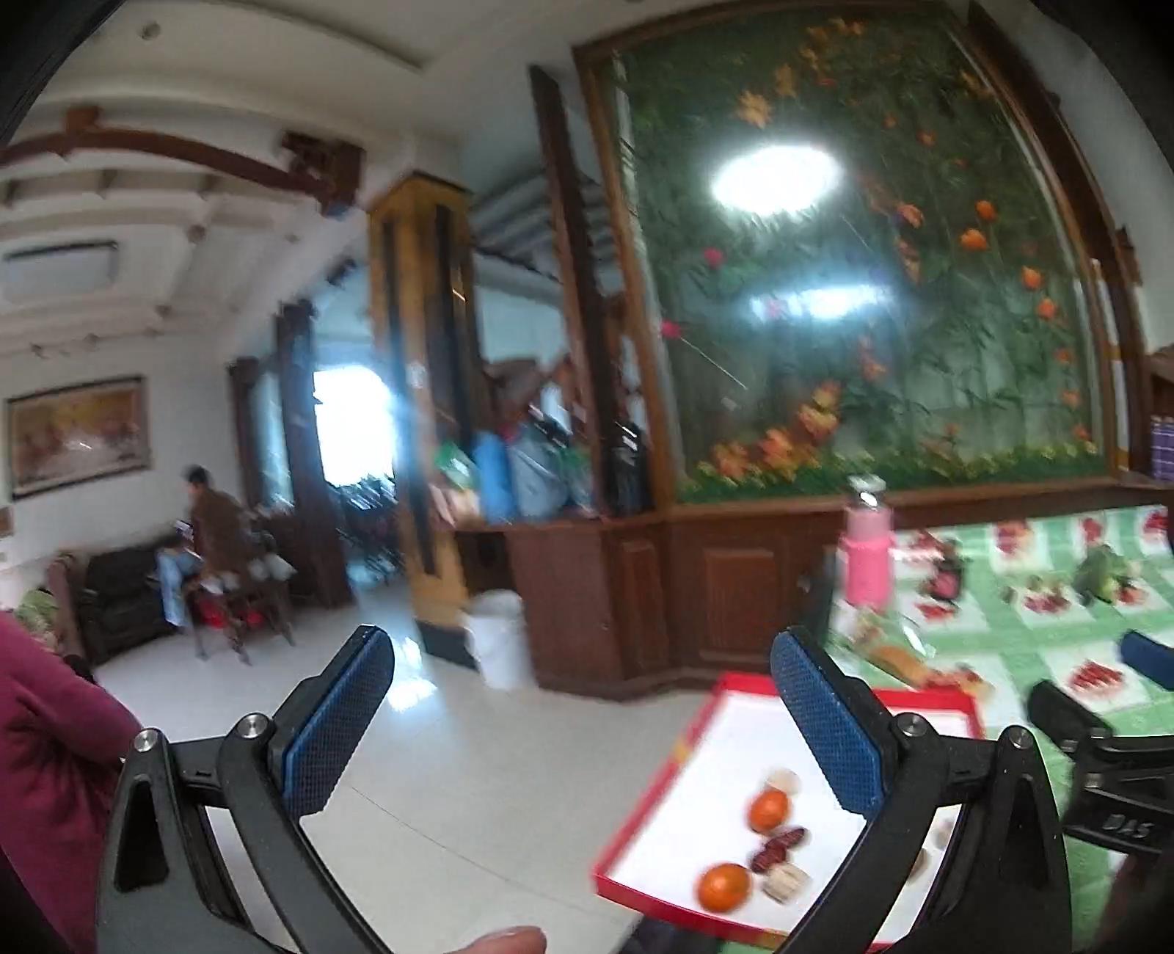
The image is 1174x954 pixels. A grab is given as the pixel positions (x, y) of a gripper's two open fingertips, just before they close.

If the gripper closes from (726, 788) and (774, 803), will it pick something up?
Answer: No

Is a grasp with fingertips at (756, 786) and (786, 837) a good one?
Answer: Yes

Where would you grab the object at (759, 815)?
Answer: [[744, 801], [803, 818]]

